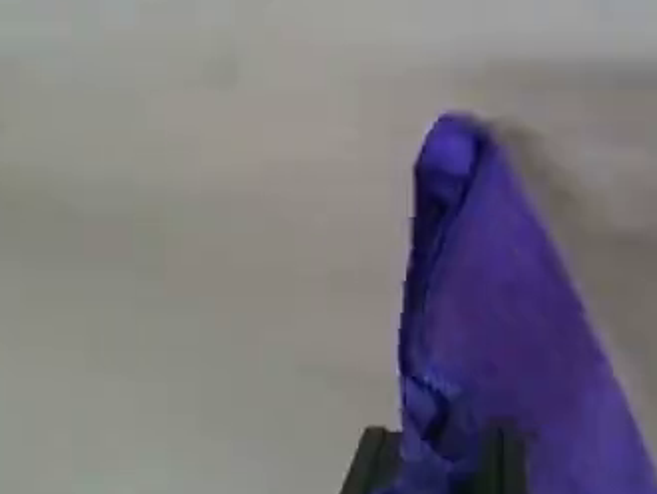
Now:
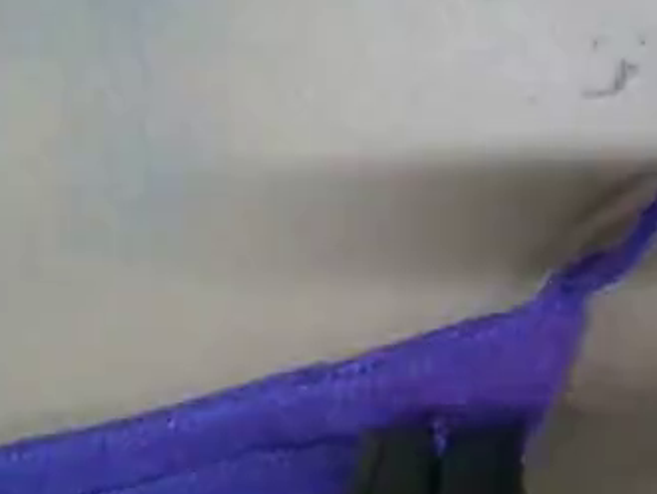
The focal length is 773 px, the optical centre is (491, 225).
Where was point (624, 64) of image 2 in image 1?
out of view
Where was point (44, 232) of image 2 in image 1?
out of view
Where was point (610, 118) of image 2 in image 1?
out of view
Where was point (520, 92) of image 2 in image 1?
out of view
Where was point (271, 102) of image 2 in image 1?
out of view
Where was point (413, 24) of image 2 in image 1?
out of view
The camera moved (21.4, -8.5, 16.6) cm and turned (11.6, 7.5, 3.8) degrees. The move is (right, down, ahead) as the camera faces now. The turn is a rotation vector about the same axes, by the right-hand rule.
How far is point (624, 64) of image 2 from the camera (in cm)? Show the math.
In image 1: out of view, so can't triangulate
Estimated depth ≈ 17.9 cm
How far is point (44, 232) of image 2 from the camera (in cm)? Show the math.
In image 1: out of view, so can't triangulate
Estimated depth ≈ 19.7 cm
